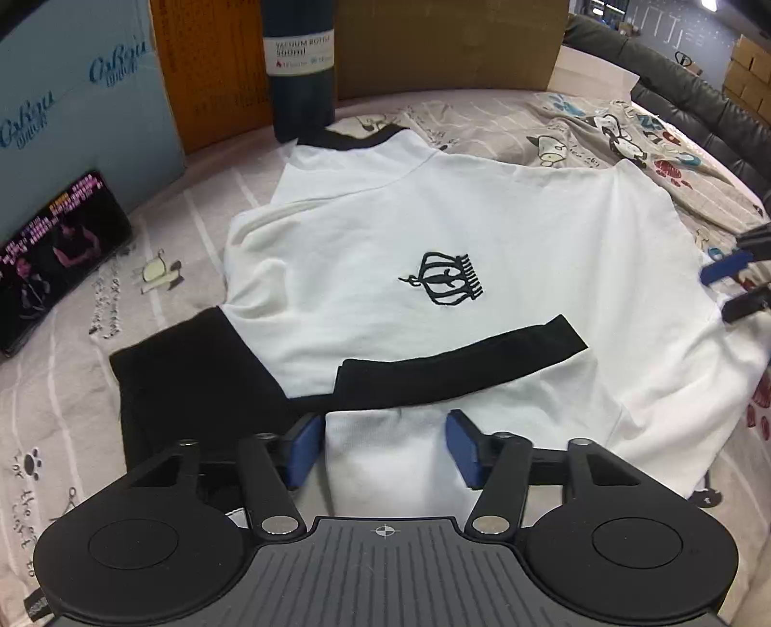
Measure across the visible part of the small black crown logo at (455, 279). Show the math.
True size ≈ 4.2 cm
Edge pixels: (409, 276), (480, 282)
Apparent size = √((480 - 409)² + (282 - 276)²) = 71 px
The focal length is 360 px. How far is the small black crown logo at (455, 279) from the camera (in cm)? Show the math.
Distance from the camera = focal length · true size / apparent size = 360 · 4.2 / 71 = 21.3 cm
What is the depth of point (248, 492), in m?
0.071
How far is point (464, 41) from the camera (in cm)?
38.1
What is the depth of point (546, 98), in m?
0.439
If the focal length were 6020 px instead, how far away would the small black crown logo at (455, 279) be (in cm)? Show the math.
Distance from the camera = focal length · true size / apparent size = 6020 · 4.2 / 71 = 356.1 cm
